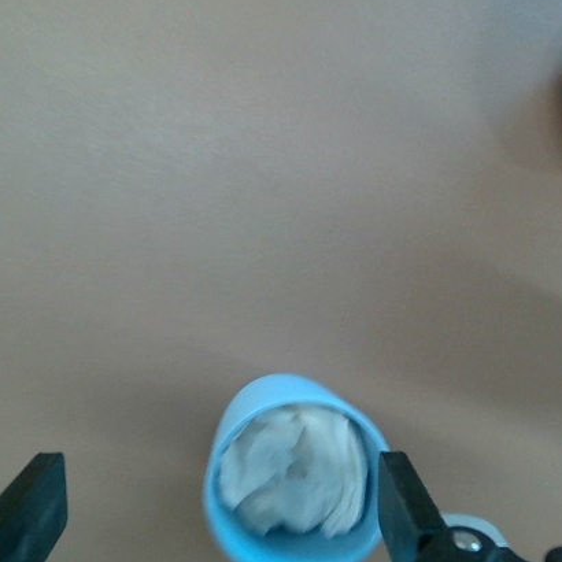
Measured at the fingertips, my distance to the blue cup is 10.2 centimetres.
